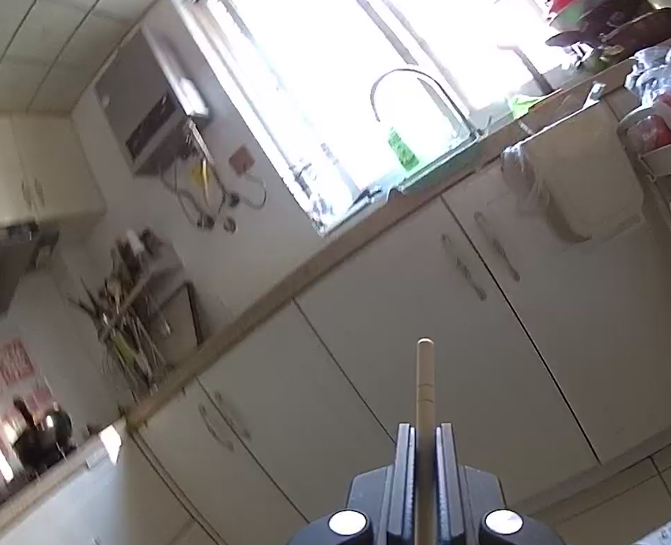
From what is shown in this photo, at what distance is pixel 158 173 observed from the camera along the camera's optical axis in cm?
161.1

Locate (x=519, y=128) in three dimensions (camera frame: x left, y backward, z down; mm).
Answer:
(-313, -689, -266)

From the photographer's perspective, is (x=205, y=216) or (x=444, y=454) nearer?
(x=444, y=454)

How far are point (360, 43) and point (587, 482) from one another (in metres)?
1.552

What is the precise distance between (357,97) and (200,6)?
979 mm

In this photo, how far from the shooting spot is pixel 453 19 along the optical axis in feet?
4.267

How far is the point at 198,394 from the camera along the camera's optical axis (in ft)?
3.463

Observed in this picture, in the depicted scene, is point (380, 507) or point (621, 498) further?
point (621, 498)

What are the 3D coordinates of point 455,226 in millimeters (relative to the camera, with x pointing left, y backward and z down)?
(-218, -775, -87)

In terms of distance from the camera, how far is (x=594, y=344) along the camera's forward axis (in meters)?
0.704

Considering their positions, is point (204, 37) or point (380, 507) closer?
point (380, 507)

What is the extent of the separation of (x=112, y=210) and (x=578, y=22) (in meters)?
1.877

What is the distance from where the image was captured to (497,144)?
28.27 inches

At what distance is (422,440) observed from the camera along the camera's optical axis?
10.9 centimetres

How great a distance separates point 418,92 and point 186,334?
119.0 centimetres

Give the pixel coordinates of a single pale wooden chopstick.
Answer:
(425,384)

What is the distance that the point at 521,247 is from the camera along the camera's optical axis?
733mm

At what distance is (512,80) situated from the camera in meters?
1.217
